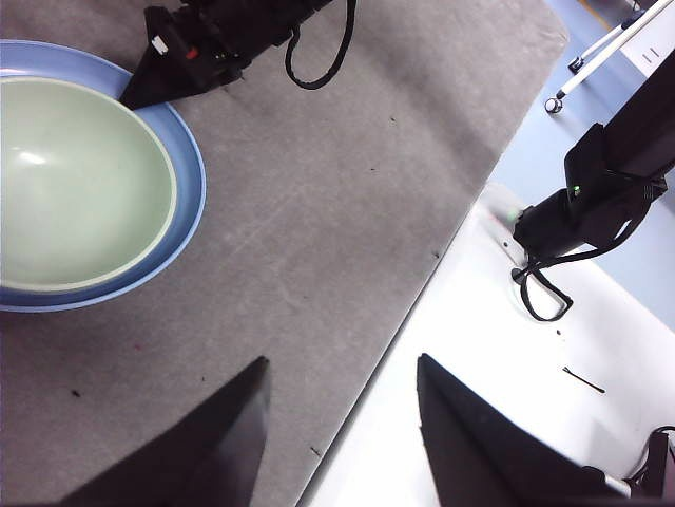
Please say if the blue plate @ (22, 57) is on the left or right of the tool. left
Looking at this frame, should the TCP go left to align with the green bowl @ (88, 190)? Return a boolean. true
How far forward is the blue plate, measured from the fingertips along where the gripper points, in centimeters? 25.2
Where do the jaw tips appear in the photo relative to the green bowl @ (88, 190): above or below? below
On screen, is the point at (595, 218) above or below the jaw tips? above
